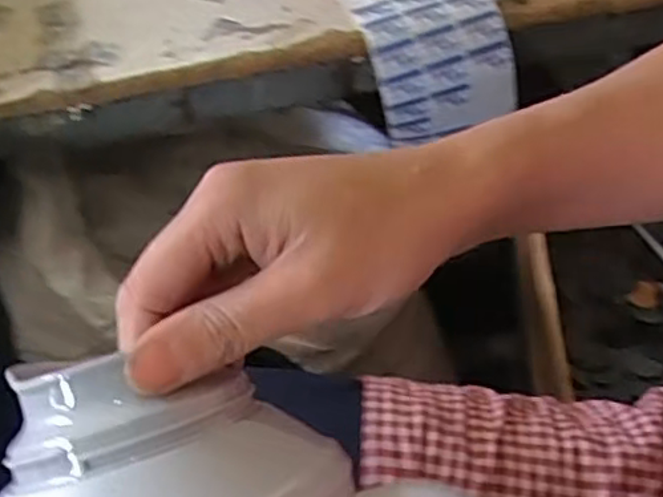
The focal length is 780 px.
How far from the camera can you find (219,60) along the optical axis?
59.2 centimetres

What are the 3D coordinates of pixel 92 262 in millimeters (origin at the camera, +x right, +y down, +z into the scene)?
(-206, 12, 666)

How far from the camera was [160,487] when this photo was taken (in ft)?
0.73

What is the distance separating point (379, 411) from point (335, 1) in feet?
1.15

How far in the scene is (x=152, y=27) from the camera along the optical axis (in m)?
0.62

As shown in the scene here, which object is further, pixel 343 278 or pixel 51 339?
pixel 51 339

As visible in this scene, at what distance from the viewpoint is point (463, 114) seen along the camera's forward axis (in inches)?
25.31

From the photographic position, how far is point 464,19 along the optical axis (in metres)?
0.61

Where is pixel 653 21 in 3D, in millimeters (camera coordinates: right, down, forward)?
(259, -183, 630)

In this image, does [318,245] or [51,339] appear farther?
[51,339]

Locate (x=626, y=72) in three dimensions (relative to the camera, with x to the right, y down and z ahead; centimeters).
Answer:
(13.1, -7.9, 34.9)

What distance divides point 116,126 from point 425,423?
1.118ft

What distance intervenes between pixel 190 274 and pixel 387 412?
0.772 ft

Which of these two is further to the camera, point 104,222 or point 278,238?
point 104,222

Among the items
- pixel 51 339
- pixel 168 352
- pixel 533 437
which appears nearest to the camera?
pixel 168 352

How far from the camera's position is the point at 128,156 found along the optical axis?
2.530ft

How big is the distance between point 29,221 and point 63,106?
0.13m

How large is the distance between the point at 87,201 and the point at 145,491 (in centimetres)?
59.7

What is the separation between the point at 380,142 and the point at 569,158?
508 mm

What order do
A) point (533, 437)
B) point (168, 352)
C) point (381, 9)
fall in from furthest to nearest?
point (381, 9), point (533, 437), point (168, 352)

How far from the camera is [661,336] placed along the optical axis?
740 mm

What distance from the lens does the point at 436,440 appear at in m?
0.44

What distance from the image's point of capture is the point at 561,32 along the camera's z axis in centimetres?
62.5
